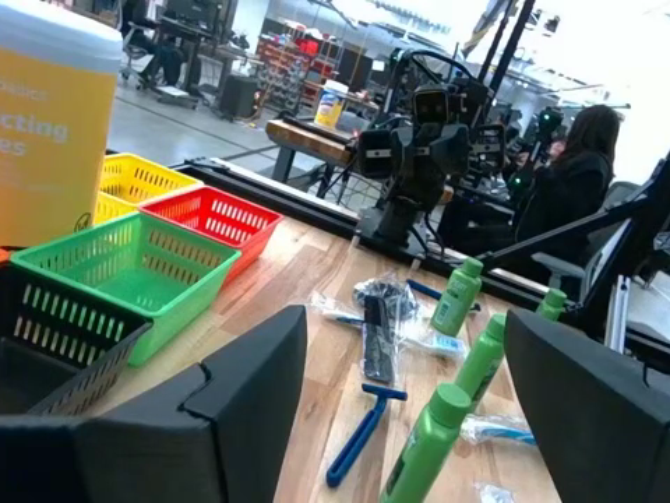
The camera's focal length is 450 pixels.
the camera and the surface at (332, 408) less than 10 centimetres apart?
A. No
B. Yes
A. No
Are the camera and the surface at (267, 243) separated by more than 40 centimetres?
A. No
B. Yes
B. Yes
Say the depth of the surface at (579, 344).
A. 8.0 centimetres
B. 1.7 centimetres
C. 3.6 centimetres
A. 8.0 centimetres
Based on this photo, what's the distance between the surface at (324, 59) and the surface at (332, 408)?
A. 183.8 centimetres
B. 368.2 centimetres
B. 368.2 centimetres
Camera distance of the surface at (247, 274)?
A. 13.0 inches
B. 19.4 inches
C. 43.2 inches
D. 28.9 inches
B. 19.4 inches
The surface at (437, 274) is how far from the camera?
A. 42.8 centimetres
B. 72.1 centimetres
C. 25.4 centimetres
B. 72.1 centimetres
